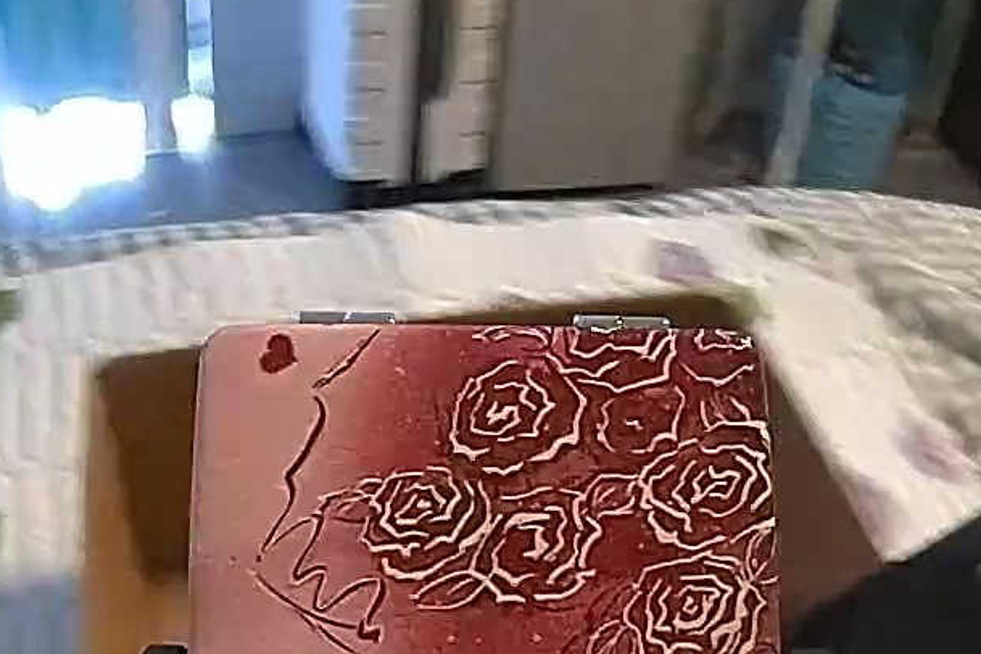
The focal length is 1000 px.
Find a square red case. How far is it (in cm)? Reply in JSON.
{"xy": [484, 559], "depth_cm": 10.6}
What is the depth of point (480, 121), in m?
1.779
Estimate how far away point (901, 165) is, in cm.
222.8
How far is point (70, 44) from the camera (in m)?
1.876
